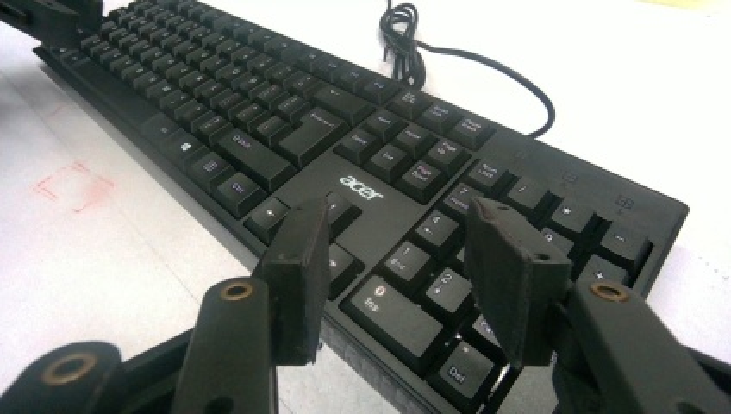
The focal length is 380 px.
| the keyboard at (345, 130) range from camera | 20 centimeters |
| farther target (the spot at (521, 288), the spot at (664, 223)) | The spot at (664, 223) |
| how much farther the spot at (333, 112) is than the spot at (280, 316) | 13 centimeters |
| straight-line distance the spot at (106, 133) to the keyboard at (345, 130) | 17 centimeters |
| farther one between the spot at (176, 223) and the spot at (106, 133) | The spot at (106, 133) |
| the spot at (521, 288) ↔ the spot at (280, 316) distance | 5 centimeters |
| straight-line distance the spot at (664, 223) to the spot at (37, 83) | 42 centimeters |
